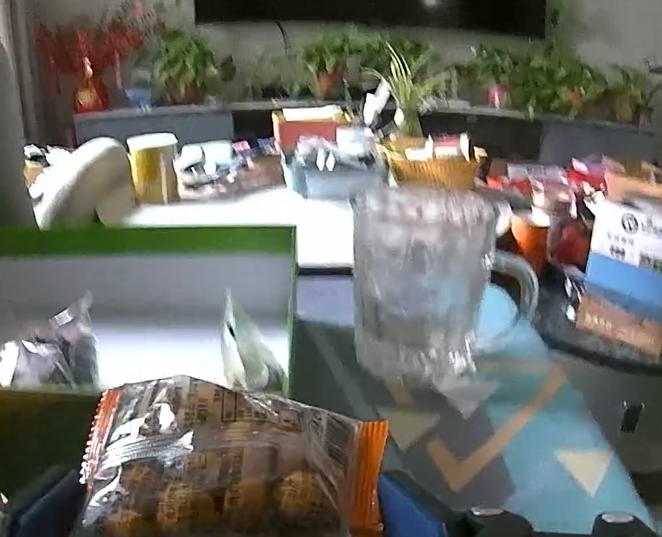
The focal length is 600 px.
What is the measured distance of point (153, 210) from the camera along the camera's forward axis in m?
0.989

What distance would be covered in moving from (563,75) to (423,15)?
66.3cm

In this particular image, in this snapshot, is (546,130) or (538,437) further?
(546,130)

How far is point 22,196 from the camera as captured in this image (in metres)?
0.725

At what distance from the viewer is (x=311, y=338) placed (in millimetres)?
391

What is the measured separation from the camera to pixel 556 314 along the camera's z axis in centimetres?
85.5

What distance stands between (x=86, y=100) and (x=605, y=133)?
2.313 metres

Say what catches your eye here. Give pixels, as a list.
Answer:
- glass mug (424, 282)

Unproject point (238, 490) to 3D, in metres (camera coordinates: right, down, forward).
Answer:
(-0.019, 0.047, 0.119)

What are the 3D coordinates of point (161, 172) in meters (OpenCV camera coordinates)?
(-0.289, -0.170, 1.001)

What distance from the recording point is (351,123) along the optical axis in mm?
1309

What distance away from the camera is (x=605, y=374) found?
0.762 meters

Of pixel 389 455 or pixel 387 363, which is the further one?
pixel 387 363

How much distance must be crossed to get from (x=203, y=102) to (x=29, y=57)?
773 millimetres

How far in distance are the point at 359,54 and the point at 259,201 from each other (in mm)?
1606

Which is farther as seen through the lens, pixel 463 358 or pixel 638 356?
pixel 638 356

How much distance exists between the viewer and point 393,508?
11.9cm

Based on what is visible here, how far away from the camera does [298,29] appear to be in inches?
96.10
